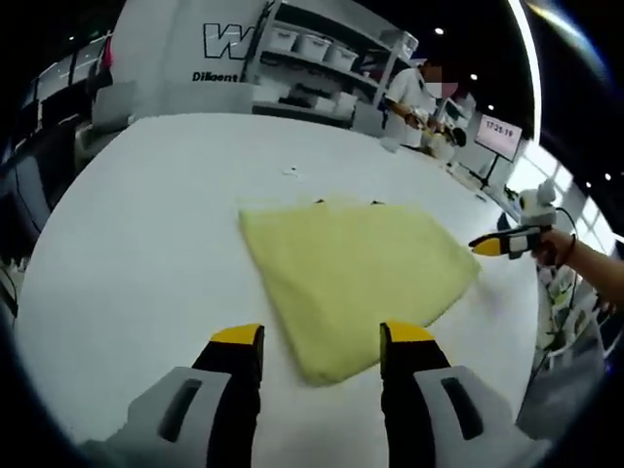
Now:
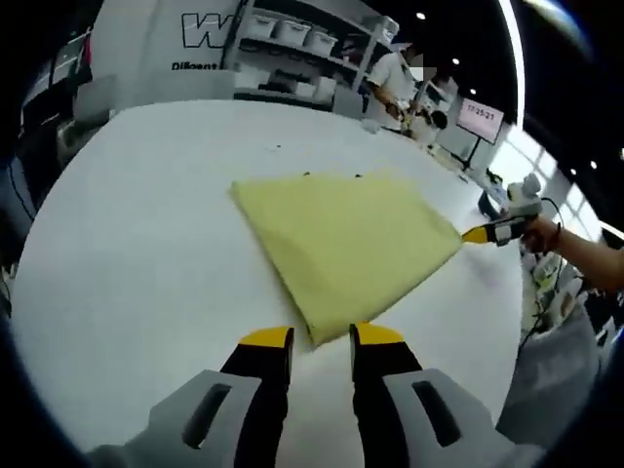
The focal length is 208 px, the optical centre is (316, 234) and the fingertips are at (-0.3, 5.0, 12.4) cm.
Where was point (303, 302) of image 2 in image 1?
[304, 346]
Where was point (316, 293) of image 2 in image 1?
[318, 336]
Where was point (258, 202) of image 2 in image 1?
[265, 236]
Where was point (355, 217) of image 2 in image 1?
[367, 254]
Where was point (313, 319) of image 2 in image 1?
[313, 363]
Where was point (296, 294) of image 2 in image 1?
[297, 337]
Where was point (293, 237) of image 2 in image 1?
[298, 275]
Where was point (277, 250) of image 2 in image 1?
[280, 289]
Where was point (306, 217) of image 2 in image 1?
[315, 255]
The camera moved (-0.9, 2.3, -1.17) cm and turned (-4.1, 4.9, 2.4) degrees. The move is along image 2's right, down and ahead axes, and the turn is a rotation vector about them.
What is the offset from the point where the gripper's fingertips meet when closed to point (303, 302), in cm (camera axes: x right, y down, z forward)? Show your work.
Same point in image 1: (304, 346)
Lens distortion: too large to triangulate
Depth by eye ~ 15.6 cm
Right of the camera ~ -1.0 cm
Down from the camera ~ 5.4 cm
From the fingertips = (right, down, depth) - fingertips = (-1.0, 5.4, 15.6) - (-0.3, 5.0, 12.4) = (-0.7, 0.4, 3.2) cm
Between the fingers? no
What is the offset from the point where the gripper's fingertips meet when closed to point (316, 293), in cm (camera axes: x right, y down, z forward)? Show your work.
Same point in image 1: (318, 336)
Lens distortion: too large to triangulate
Depth by eye ~ 16.6 cm
Right of the camera ~ 0.0 cm
Down from the camera ~ 4.9 cm
From the fingertips = (right, down, depth) - fingertips = (0.0, 4.9, 16.6) - (-0.3, 5.0, 12.4) = (0.3, -0.1, 4.2) cm
Between the fingers? no
